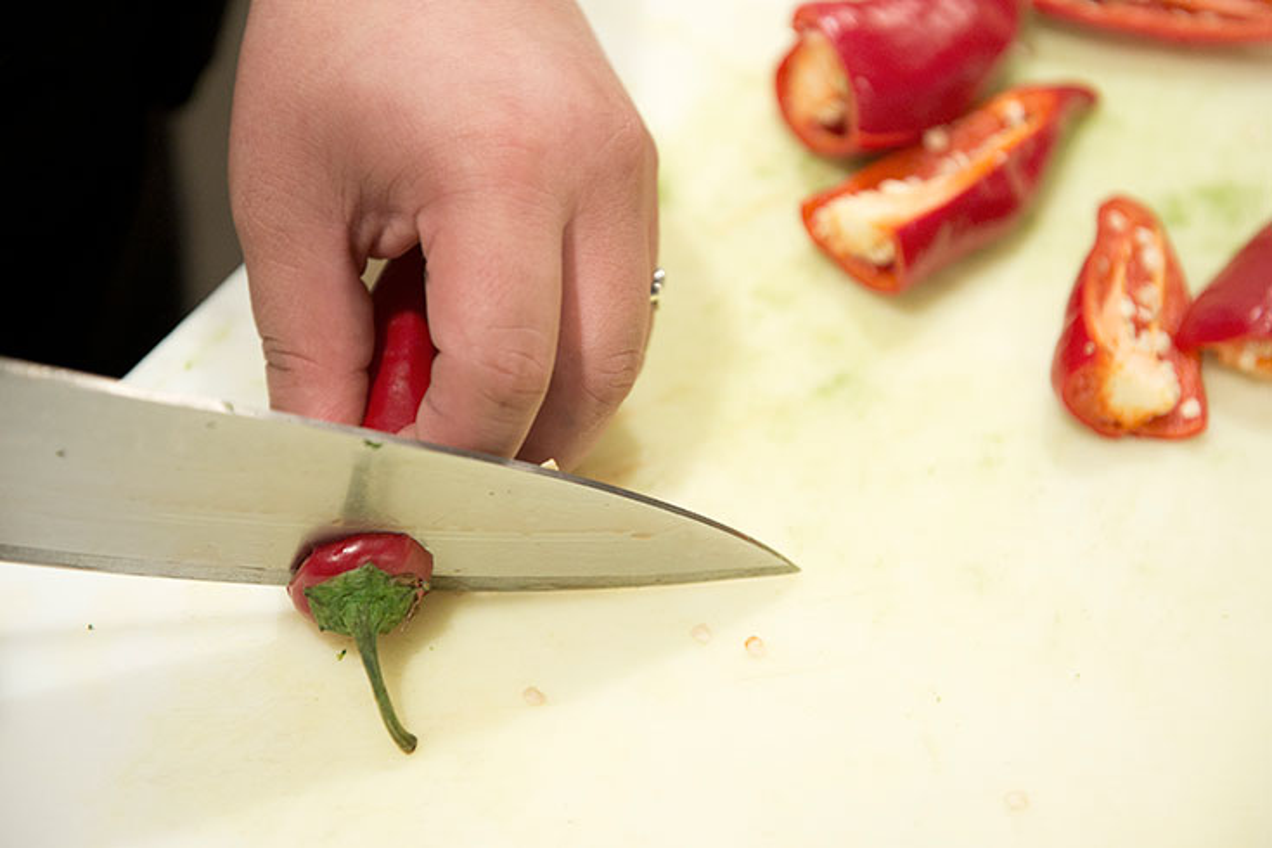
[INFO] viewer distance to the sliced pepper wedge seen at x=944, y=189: 453 mm
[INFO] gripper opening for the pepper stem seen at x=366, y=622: 19 mm
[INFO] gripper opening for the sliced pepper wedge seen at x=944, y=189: 29 mm
